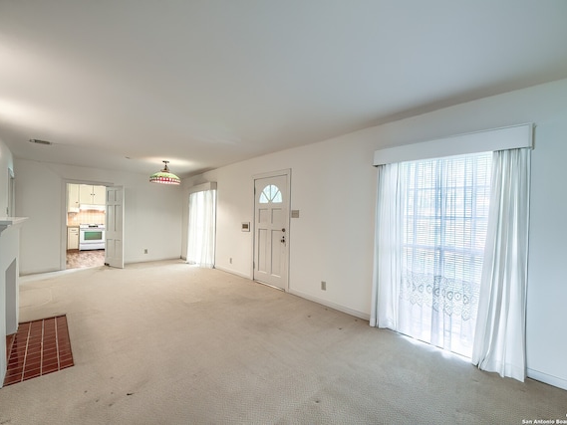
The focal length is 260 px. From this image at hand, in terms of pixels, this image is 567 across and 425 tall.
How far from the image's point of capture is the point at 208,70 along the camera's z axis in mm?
2071

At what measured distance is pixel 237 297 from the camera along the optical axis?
4177 mm

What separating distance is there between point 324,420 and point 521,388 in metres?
1.64

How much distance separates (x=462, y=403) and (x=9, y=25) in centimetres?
390

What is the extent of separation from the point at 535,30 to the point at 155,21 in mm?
2269

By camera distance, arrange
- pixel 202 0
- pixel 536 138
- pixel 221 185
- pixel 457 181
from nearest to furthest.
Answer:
pixel 202 0
pixel 536 138
pixel 457 181
pixel 221 185

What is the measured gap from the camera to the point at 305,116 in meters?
2.99

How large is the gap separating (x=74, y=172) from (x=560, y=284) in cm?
835

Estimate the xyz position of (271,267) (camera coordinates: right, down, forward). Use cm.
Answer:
(-22, 102, 481)

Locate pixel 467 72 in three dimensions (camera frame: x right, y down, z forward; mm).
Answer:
(1444, -1098, 1986)

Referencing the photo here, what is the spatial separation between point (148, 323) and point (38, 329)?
1183mm

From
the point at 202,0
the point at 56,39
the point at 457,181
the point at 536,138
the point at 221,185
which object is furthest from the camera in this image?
the point at 221,185

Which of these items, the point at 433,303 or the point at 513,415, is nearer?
the point at 513,415

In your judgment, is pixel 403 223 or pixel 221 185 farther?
pixel 221 185

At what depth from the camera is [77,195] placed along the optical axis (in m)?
9.13

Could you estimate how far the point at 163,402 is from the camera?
1.85 metres

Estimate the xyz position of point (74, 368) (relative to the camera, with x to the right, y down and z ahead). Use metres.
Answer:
(-1.80, 1.35, 2.26)

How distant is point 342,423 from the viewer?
167 cm

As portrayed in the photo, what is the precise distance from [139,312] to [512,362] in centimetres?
412

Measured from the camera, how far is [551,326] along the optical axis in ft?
6.72

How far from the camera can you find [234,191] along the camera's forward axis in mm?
5705

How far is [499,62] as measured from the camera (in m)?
1.84

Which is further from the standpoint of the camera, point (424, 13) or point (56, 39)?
point (56, 39)
